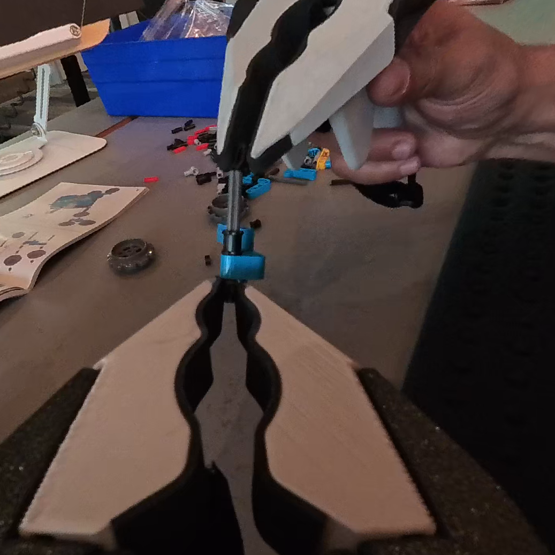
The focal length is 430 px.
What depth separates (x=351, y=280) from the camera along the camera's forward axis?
0.317 m

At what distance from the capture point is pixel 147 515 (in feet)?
0.198

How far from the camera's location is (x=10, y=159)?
0.567 m

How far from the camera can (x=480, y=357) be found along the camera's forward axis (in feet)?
0.738

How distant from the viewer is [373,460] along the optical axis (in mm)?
73

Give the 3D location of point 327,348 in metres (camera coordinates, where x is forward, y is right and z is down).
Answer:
(0.102, 0.011, 0.017)

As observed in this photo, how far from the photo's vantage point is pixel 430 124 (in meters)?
0.252

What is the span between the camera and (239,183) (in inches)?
5.72

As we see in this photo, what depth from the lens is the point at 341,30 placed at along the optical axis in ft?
0.501

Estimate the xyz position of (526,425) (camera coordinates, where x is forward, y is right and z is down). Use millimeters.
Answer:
(191, 106, 65)

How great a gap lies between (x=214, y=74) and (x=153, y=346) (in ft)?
1.905

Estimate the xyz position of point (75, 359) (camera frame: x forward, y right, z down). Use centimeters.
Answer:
(27.1, -13.6, 5.6)

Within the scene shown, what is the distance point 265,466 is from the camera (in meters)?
0.071
